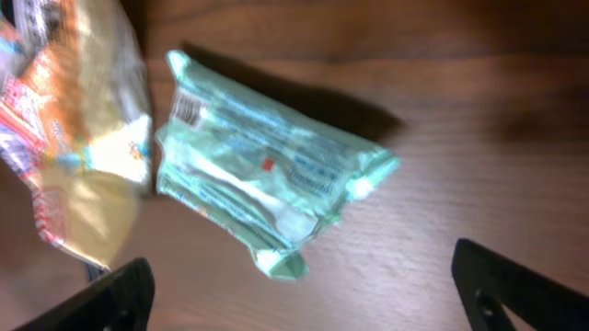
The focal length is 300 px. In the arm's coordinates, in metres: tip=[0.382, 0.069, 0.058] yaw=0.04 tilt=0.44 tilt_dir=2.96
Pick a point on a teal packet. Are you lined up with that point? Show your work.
Teal packet: pixel (269, 170)
Where the gripper would land: (326, 224)
Error right in the image ~ -0.027 m
Error up in the image ~ 0.018 m
Image right, in the arm's axes = (cos(yaw), sin(yaw)) = (cos(0.04), sin(0.04)) = (0.999, 0.040)
Image up, in the arm's axes = (-sin(yaw), cos(yaw)) = (-0.040, 0.999)
Move = error right * image right + error up * image up = -0.027 * (0.999, 0.040) + 0.018 * (-0.040, 0.999) = (-0.028, 0.017) m
Target = tip + move = (0.382, 0.069) + (-0.028, 0.017) = (0.354, 0.086) m
Distance to move = sqrt((-0.028)**2 + 0.017**2) = 0.033 m
Lined up (within 0.02 m)? 0.033 >= 0.02, so no
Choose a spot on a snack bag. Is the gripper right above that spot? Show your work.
Snack bag: pixel (75, 104)
Where the gripper would land: (326, 224)
Error right in the image ~ -0.128 m
Error up in the image ~ 0.043 m
Image right, in the arm's axes = (cos(yaw), sin(yaw)) = (cos(0.04), sin(0.04)) = (0.999, 0.040)
Image up, in the arm's axes = (-sin(yaw), cos(yaw)) = (-0.040, 0.999)
Move = error right * image right + error up * image up = -0.128 * (0.999, 0.040) + 0.043 * (-0.040, 0.999) = (-0.130, 0.038) m
Target = tip + move = (0.382, 0.069) + (-0.130, 0.038) = (0.252, 0.107) m
Distance to move = sqrt((-0.130)**2 + 0.038**2) = 0.135 m
Lined up (within 0.02 m)? 0.135 >= 0.02, so no
